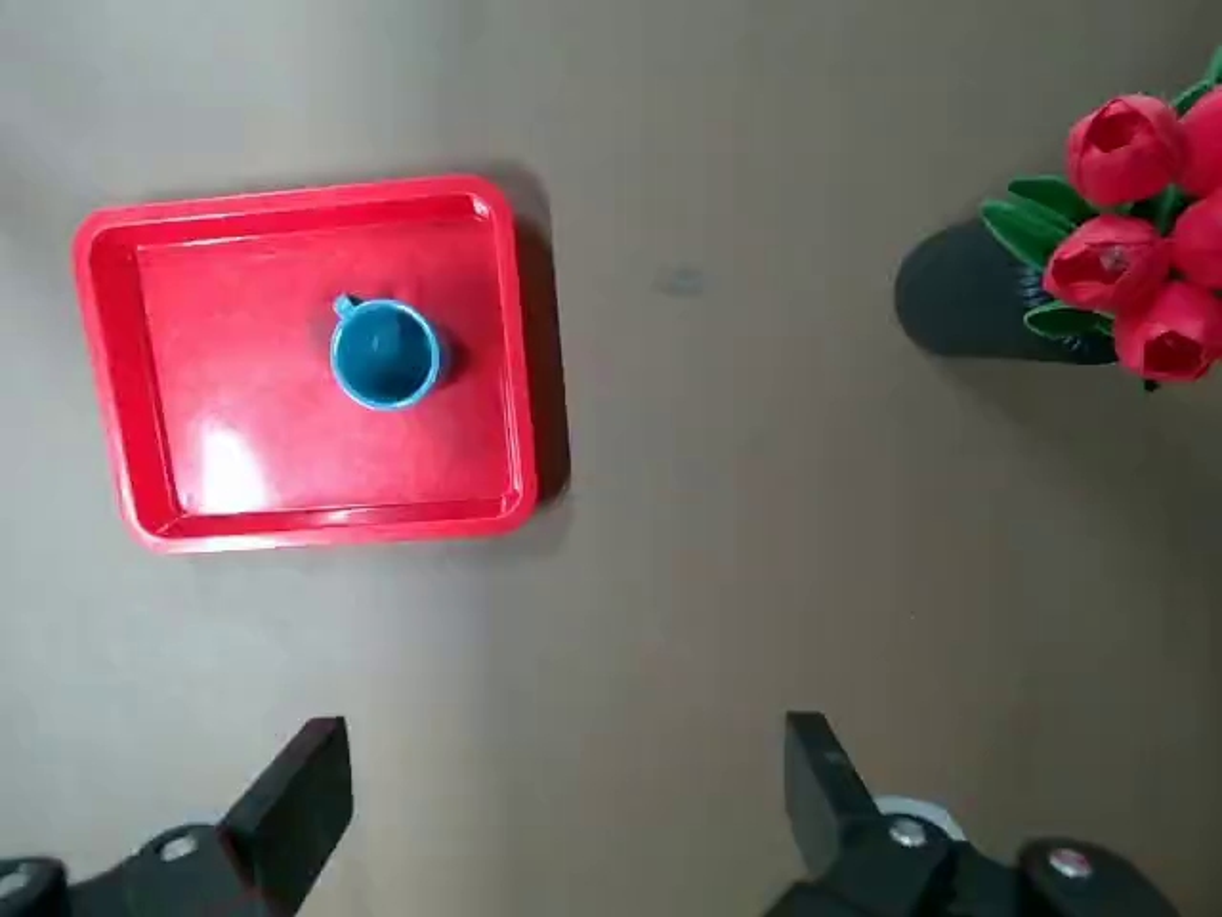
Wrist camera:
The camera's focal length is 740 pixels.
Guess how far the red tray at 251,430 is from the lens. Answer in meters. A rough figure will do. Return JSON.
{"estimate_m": 0.59}
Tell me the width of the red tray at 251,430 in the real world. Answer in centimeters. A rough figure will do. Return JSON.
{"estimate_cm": 36}
